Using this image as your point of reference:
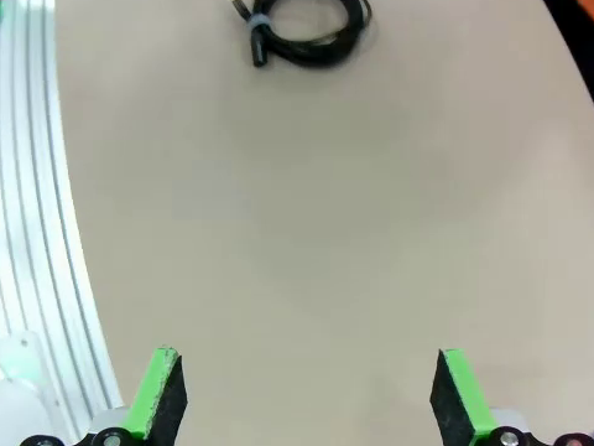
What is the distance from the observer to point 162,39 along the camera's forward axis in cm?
44.0

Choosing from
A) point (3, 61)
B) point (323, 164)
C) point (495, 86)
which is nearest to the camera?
point (323, 164)

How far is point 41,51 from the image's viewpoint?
0.588 m

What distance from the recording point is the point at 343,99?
17.21 inches

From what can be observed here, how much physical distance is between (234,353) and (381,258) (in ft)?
0.525

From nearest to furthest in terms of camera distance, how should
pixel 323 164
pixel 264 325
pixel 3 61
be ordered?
pixel 264 325, pixel 323 164, pixel 3 61

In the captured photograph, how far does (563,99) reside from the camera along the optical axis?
45.8cm

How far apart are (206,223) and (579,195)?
40.3 centimetres

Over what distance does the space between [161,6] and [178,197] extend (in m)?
0.223

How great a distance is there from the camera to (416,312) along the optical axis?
404 millimetres

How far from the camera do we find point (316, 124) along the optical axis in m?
0.431

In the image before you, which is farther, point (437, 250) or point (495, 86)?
point (495, 86)

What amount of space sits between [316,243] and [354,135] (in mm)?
112

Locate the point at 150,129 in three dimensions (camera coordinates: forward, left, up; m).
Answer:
(0.421, 0.143, 0.093)

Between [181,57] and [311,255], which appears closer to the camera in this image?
[311,255]

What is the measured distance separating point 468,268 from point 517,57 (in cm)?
26.1

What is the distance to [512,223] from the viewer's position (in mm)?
426

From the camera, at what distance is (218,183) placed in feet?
1.363

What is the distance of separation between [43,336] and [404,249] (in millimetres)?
463

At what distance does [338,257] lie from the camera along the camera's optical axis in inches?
16.12

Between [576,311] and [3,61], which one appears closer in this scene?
[576,311]

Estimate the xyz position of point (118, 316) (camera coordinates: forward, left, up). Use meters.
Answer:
(0.388, 0.165, -0.085)

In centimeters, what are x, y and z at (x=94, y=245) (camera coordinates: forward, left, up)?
(39.8, 19.2, -2.0)
